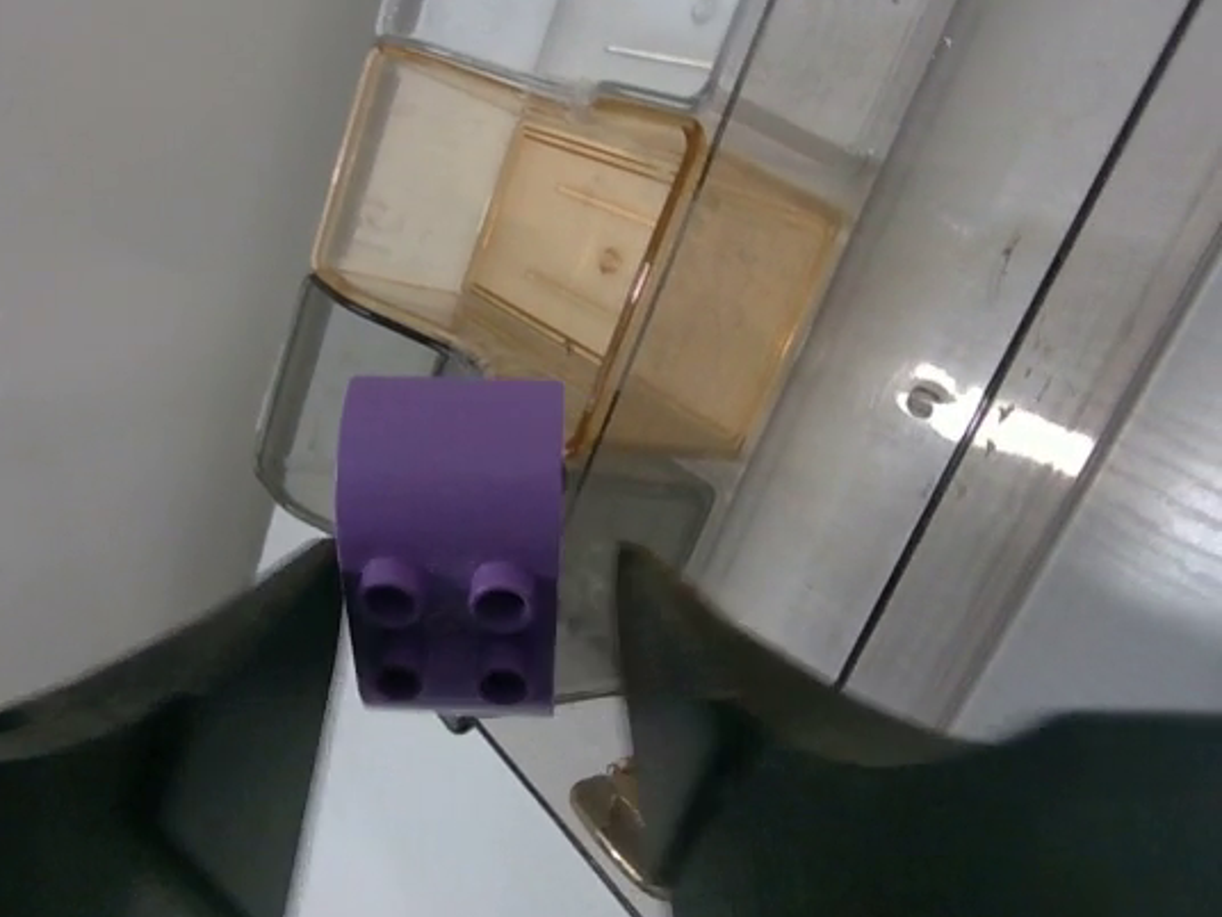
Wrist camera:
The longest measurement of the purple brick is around 5.3 cm.
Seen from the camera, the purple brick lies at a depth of 12.7 cm.
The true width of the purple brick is 3.2 cm.
